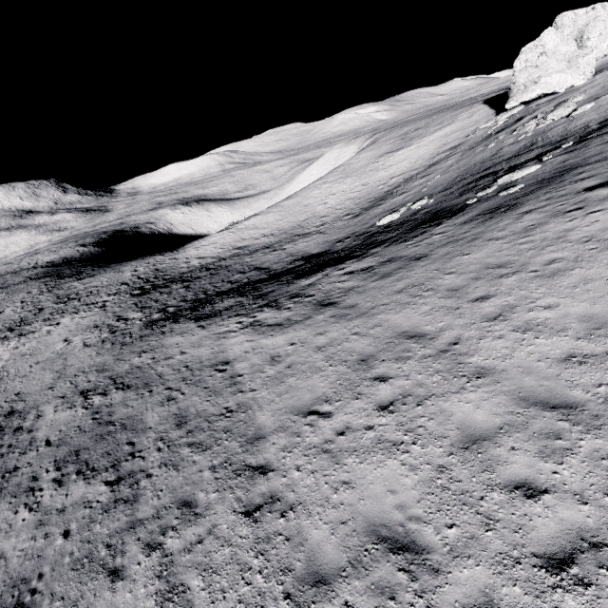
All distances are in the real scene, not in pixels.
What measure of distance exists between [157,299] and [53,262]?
61116mm

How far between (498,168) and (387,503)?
925 inches

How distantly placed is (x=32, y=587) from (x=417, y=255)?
17.4 meters

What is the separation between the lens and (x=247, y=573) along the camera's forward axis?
6246 mm

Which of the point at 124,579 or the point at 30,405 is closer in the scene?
the point at 124,579

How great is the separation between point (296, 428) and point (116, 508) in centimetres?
599

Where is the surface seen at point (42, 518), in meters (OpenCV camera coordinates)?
(-8.54, 6.99, 9.91)

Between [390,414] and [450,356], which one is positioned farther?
[450,356]

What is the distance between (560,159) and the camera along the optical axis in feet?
54.4

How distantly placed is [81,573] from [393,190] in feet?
121

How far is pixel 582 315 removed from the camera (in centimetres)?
761

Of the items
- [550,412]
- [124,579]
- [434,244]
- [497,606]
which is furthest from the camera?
[434,244]

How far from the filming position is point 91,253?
79.6m

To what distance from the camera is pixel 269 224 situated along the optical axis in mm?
48312

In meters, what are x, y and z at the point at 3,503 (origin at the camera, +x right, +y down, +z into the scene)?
(-11.14, 7.38, 11.27)

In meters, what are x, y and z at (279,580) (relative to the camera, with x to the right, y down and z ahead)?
(-0.47, 5.38, 5.90)

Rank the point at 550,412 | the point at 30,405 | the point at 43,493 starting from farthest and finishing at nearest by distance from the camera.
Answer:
the point at 30,405 → the point at 43,493 → the point at 550,412

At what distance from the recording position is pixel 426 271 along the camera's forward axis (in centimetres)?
1295

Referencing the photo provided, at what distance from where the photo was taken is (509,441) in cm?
613

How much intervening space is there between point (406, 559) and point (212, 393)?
9068 mm

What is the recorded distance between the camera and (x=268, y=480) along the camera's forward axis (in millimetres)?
7895

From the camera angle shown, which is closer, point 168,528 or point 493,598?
point 493,598

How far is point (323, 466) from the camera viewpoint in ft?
24.6
